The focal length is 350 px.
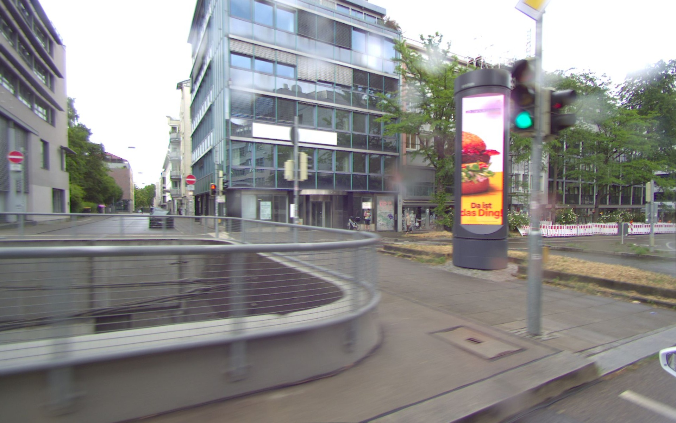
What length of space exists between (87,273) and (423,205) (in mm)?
27882

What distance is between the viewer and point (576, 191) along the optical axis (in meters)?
46.1

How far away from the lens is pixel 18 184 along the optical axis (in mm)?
24770

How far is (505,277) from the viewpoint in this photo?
7882mm

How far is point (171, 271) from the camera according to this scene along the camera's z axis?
9573 millimetres

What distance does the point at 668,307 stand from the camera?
5.74 meters

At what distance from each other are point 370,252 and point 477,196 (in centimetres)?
676

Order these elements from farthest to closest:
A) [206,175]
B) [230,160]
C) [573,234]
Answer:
1. [573,234]
2. [206,175]
3. [230,160]

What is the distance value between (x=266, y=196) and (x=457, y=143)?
71.7 feet

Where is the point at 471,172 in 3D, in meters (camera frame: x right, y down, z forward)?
(3.50, -1.08, 9.29)

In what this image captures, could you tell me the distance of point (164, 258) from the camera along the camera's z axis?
9460mm

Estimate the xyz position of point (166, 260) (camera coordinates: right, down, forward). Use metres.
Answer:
(-4.78, 1.21, 9.50)

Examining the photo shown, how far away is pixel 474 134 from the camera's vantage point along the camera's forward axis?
30.3ft

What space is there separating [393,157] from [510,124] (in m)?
25.6

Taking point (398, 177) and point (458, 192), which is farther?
point (398, 177)

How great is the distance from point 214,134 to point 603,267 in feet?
74.6

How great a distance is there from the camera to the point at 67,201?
36.2 metres

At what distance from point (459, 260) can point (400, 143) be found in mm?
21826

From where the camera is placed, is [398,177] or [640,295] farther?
[398,177]

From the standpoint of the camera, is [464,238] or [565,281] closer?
[565,281]

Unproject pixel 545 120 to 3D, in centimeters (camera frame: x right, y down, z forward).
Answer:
(251, -110, 425)

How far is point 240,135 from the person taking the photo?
22314 millimetres

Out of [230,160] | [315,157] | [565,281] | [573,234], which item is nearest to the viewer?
[565,281]
